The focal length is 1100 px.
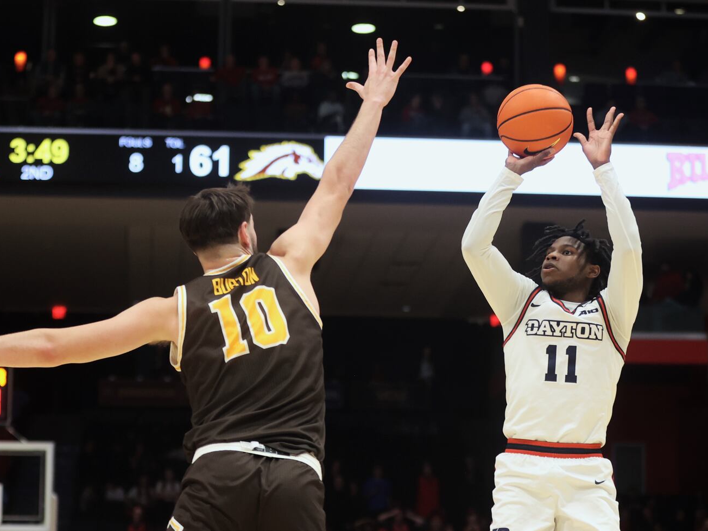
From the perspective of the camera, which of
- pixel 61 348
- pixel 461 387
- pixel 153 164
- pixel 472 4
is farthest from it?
pixel 461 387

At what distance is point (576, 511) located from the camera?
4.61 meters

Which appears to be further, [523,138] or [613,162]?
[613,162]

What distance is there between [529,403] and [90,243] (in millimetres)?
15261

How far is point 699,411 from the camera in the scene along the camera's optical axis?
2250 cm

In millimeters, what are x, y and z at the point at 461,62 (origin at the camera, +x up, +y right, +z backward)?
(3509, 1864, -19122)

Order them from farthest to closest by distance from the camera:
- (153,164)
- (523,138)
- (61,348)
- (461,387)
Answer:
(461,387), (153,164), (523,138), (61,348)

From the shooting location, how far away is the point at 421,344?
26070mm

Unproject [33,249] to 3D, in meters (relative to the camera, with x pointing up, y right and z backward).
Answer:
(0.29, -5.72, -19.55)

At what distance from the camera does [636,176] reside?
15.2 meters

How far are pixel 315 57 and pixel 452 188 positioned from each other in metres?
6.40

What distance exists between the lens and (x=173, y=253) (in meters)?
19.9

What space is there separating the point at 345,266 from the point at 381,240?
2111 millimetres

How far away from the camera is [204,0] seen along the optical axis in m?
20.3

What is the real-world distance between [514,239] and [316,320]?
15.3 meters

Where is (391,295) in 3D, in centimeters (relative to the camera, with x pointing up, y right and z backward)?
(-63, 80, -2347)

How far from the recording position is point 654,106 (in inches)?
683

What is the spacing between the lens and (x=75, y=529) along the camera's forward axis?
18.9 m

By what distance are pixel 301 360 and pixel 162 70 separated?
44.3 feet

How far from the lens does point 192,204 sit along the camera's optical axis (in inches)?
141

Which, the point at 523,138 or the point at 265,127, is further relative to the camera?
the point at 265,127

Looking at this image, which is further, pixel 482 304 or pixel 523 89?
pixel 482 304

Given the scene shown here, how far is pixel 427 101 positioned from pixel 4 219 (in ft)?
22.8
